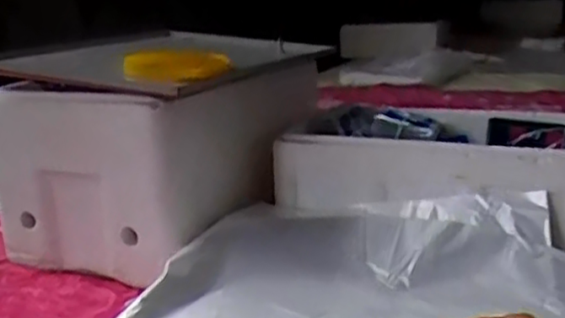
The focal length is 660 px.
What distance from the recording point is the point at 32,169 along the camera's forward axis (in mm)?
771

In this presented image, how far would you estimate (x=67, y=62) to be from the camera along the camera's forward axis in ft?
2.640

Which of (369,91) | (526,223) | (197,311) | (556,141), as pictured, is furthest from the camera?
(369,91)

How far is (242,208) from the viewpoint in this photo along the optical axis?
2.641ft

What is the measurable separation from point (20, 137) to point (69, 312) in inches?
8.09

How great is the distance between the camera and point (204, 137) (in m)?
0.760

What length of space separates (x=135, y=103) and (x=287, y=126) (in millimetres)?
234

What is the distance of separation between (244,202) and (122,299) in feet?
0.591

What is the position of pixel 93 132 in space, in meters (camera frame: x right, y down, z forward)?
(-0.202, -0.029, 0.708)

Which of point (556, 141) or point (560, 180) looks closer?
point (560, 180)

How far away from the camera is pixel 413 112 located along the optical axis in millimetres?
925

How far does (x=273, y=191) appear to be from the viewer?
33.38 inches

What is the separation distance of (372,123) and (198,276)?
376mm

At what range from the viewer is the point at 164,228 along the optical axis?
74.9 centimetres

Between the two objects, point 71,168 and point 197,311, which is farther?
point 71,168

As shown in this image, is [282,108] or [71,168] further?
[282,108]

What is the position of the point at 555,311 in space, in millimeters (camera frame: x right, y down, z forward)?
(265, 148, 647)

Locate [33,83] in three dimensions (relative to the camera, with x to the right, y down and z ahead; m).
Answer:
(-0.277, -0.083, 0.736)

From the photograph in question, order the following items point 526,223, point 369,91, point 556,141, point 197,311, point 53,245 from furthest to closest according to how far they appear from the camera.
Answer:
point 369,91 → point 556,141 → point 53,245 → point 526,223 → point 197,311

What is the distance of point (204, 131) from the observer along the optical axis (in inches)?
29.81

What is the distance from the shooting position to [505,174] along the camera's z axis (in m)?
0.758

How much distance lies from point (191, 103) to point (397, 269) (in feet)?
0.952

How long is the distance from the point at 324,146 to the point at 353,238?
0.118 meters
